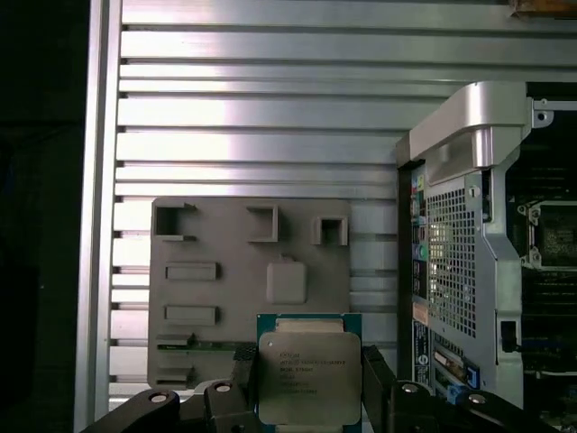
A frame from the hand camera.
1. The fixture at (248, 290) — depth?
Approximately 39.1 cm.
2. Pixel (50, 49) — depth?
Approximately 124.9 cm.
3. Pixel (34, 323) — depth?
Approximately 120.8 cm.
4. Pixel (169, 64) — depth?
Approximately 41.1 cm.
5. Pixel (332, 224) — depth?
Approximately 37.1 cm.
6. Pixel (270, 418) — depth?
Approximately 14.7 cm.
